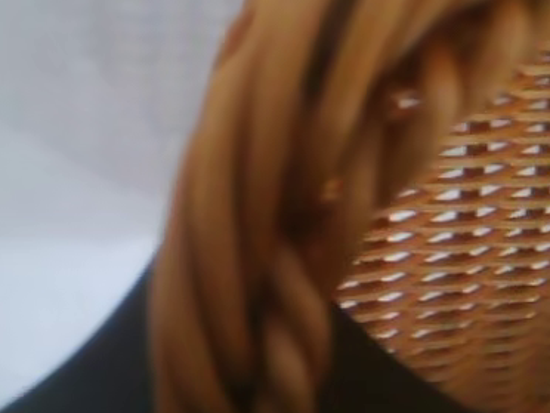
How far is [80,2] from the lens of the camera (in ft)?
0.639

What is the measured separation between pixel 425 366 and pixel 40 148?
11.7 centimetres

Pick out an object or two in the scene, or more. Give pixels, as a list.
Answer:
- basket (343,172)

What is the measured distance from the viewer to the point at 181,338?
0.294ft

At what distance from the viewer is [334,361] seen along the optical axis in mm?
84

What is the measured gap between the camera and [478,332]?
0.199m

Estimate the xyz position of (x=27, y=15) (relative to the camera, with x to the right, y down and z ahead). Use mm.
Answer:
(-64, -49, 191)

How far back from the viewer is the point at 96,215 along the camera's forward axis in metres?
0.225

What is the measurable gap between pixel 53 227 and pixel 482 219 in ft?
0.390

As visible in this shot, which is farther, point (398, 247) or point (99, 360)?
point (398, 247)

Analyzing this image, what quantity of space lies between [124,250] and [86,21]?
7.3cm

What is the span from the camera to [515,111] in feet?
0.577

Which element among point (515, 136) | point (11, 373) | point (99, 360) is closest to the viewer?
point (99, 360)

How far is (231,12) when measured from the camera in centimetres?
21.3

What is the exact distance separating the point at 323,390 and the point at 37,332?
17.6 centimetres

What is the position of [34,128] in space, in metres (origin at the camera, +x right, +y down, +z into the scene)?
(-0.066, -0.021, 0.205)

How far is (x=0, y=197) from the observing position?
211mm

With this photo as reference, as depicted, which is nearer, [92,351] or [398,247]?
[92,351]
